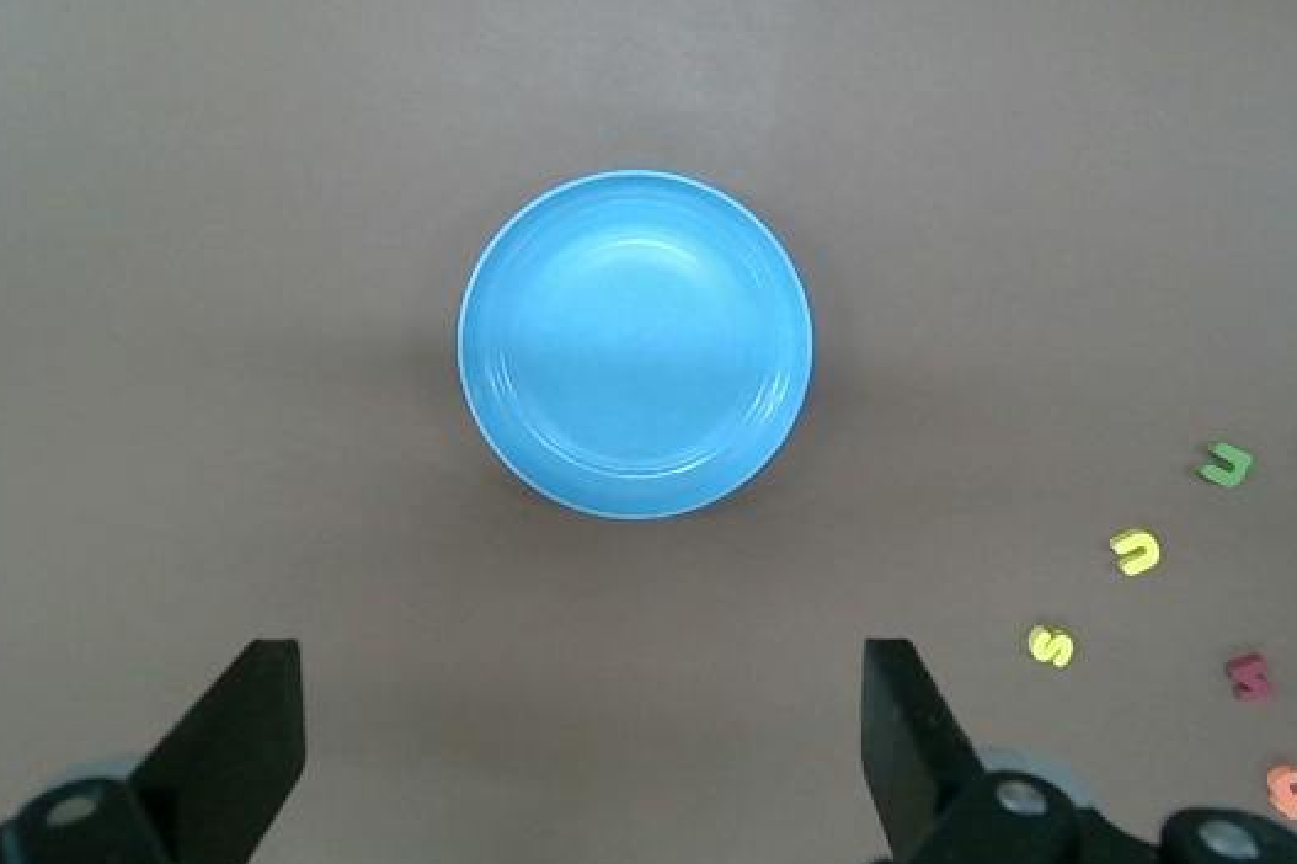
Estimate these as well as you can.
Prompt: How wide is the blue plate @ (633,331) from the gripper's point of view in cm?
Response: 19.6 centimeters.

Prompt: Looking at this photo, what's the depth of the blue plate @ (633,331) in cm?
Response: 54.8 centimeters.

